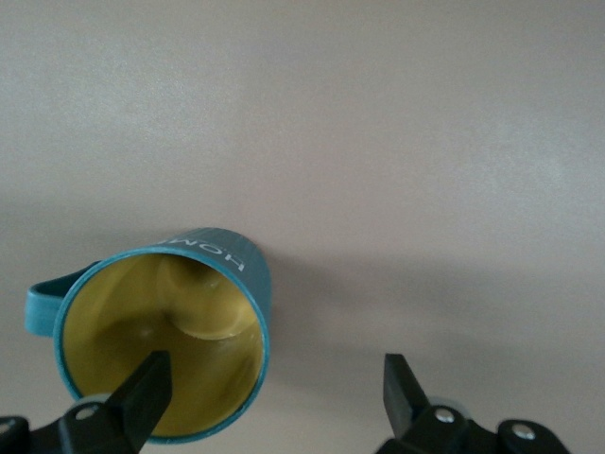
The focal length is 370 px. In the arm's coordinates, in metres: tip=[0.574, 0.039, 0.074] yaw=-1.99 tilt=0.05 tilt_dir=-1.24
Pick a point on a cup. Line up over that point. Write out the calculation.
Cup: pixel (187, 295)
Going straight down, the gripper lands at: (283, 309)
Gap right in the picture ≈ -0.062 m
Gap up in the picture ≈ 0.011 m
Picture right, in the arm's axes = (cos(yaw), sin(yaw)) = (cos(-1.99), sin(-1.99)) = (-0.407, -0.913)
Picture up, in the arm's axes = (-sin(yaw), cos(yaw)) = (0.913, -0.407)
Move = gap right · picture right + gap up · picture up = -0.062 · (-0.407, -0.913) + 0.011 · (0.913, -0.407) = (0.035, 0.052) m
Target = tip + move = (0.574, 0.039) + (0.035, 0.052) = (0.609, 0.091) m
Distance to move = √(0.035² + 0.052²) = 0.063 m
Lined up before the move (within 0.02 m)? 0.063 ≥ 0.02, so no
